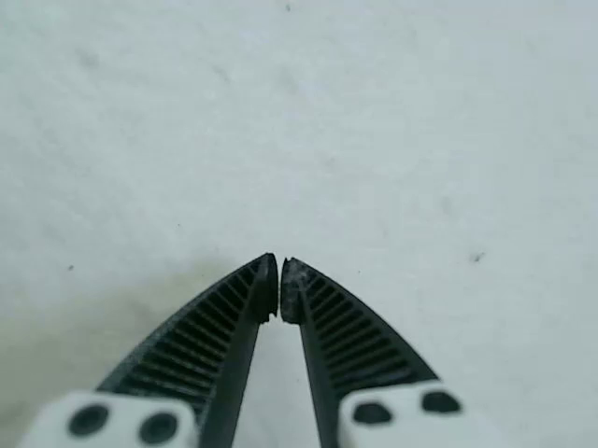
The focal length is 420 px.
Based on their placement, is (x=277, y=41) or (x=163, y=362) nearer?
(x=163, y=362)

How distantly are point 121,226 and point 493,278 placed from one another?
5.68 inches

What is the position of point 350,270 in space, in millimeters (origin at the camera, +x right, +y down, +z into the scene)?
(22, 20, 160)

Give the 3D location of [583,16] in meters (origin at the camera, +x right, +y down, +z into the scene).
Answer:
(0.135, -0.094, 0.196)

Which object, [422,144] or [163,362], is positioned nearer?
[163,362]

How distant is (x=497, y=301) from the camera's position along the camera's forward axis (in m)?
0.174

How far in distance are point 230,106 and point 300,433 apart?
11.9 centimetres

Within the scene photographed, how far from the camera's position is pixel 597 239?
0.188 meters

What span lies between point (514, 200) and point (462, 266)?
0.122 ft

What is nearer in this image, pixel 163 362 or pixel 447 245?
pixel 163 362

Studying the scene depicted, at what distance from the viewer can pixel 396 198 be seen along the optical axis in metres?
0.166

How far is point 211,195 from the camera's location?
0.150m

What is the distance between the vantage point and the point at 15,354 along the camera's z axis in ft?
0.436

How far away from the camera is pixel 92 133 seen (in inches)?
5.65

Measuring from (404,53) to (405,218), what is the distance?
6.7cm

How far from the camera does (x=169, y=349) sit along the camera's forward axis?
3.74 inches

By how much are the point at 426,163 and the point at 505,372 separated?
9.0 cm

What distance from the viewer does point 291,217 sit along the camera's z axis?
0.156 m

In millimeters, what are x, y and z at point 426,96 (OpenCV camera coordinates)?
(54, -49, 173)

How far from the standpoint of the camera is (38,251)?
0.137 meters
